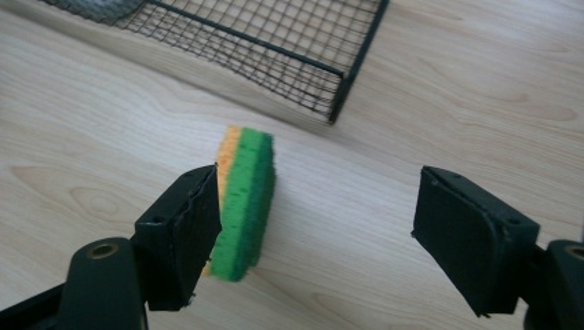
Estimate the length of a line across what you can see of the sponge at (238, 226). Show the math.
Real span ≈ 7.5 cm
Endpoints: (232, 281), (250, 128)
Span in pixels = √((250 − 232)² + (281 − 128)²) = 154 px
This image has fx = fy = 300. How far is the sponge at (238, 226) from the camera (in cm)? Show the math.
Depth = focal length × real span / span in pixels = 300 × 7.5 / 154 = 14.6 cm
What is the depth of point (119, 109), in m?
0.264
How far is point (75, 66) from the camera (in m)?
0.275
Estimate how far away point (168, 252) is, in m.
0.066
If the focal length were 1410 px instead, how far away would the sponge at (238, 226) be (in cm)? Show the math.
Depth = focal length × real span / span in pixels = 1410 × 7.5 / 154 = 68.7 cm
